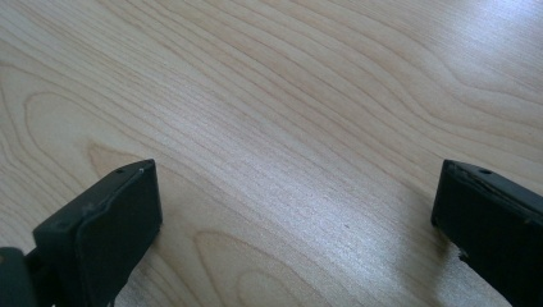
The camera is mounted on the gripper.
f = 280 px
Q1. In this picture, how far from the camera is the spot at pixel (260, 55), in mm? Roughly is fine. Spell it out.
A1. one hundred thirty millimetres

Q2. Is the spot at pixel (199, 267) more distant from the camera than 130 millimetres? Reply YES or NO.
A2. NO

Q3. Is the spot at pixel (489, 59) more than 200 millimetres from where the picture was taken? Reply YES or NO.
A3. NO

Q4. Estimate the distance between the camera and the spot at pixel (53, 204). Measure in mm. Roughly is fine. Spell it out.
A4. ninety-nine millimetres

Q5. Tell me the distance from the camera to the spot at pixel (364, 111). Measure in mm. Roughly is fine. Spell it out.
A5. one hundred seventeen millimetres

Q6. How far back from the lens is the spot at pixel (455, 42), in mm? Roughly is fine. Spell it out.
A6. one hundred thirty-four millimetres

